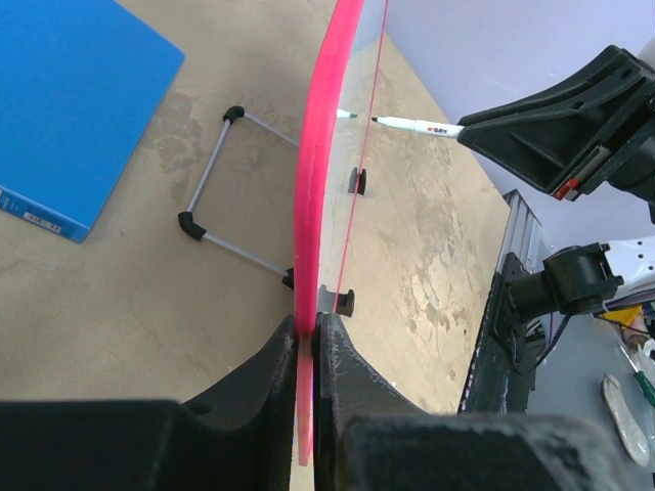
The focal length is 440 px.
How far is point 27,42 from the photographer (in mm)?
301

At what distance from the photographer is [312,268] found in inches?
4.33

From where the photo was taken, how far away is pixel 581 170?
31.5cm

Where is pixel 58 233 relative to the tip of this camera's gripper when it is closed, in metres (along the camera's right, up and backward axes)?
(-0.167, 0.034, -0.134)

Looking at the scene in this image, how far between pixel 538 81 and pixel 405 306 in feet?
1.65

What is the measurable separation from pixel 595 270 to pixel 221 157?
48.4 centimetres

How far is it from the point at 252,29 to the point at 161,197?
10.50 inches

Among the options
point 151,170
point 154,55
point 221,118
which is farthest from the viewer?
point 221,118

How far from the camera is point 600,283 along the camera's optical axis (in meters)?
0.55

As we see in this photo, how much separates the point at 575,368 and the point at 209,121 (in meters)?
0.71

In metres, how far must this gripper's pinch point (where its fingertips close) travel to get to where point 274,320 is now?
0.23

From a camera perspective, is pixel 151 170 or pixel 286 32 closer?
pixel 151 170

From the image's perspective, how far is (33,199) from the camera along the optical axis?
0.867 feet

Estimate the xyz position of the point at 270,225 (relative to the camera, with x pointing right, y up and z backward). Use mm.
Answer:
(-52, 18, -409)

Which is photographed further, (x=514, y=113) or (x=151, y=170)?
(x=151, y=170)

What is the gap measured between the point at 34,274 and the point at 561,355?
2.449 ft

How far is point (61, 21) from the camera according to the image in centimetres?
32.5

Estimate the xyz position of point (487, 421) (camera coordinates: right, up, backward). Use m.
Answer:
(0.013, -0.014, -0.035)

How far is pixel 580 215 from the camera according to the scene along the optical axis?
85.2 centimetres

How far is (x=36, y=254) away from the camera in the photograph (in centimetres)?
27.1

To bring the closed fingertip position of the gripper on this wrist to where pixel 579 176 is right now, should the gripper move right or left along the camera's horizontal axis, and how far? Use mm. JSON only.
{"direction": "right", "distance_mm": 190}

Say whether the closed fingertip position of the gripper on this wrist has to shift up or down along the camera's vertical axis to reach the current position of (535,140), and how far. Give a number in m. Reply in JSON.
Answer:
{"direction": "up", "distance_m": 0.104}

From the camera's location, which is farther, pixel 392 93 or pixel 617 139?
pixel 392 93

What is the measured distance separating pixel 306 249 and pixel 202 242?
26.4 cm

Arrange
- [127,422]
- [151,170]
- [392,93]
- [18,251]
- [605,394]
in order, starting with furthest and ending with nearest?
[605,394] > [392,93] > [151,170] > [18,251] > [127,422]

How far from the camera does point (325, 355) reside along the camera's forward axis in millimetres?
106

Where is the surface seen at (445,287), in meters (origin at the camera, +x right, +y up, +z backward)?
(0.155, -0.056, -0.572)
